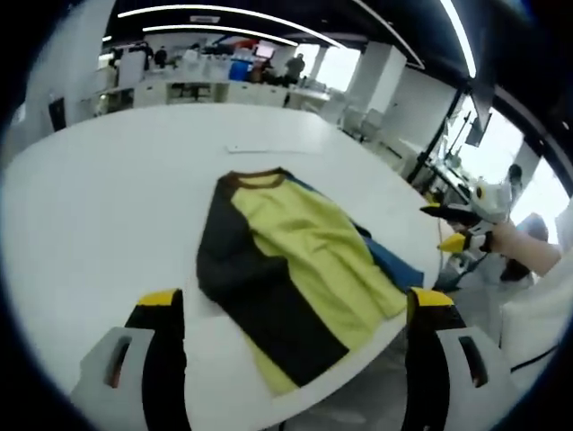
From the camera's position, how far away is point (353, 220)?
1.361ft

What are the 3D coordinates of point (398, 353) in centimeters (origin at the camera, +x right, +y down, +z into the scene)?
(20.9, 26.5, 24.4)

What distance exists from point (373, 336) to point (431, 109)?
16.497ft

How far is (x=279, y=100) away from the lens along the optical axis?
2227mm

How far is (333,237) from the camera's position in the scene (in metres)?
0.34

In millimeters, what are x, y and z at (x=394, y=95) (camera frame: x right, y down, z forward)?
(2761, -3073, 3606)

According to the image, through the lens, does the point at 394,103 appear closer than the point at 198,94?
No

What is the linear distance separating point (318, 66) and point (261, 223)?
6.33 metres

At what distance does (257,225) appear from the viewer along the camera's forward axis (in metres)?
0.31

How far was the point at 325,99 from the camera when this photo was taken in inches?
100.81

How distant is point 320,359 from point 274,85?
2.75m

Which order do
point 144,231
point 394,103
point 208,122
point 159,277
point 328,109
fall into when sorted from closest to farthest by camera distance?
point 159,277 → point 144,231 → point 208,122 → point 328,109 → point 394,103

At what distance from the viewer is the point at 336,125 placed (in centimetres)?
234.1

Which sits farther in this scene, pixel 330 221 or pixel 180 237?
pixel 330 221

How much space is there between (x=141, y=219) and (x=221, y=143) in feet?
1.16

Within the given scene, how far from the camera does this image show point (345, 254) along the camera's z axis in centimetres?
32.9

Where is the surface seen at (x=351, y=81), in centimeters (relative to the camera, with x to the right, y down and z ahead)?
(154.1, -322.5, 357.1)

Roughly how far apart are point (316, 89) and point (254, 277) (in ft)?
15.17

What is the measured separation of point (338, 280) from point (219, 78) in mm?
2501

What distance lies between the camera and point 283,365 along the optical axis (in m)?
0.18

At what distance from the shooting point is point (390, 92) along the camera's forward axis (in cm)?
329.0

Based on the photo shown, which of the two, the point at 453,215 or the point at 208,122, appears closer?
the point at 453,215

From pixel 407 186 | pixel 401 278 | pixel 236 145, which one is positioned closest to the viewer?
pixel 401 278
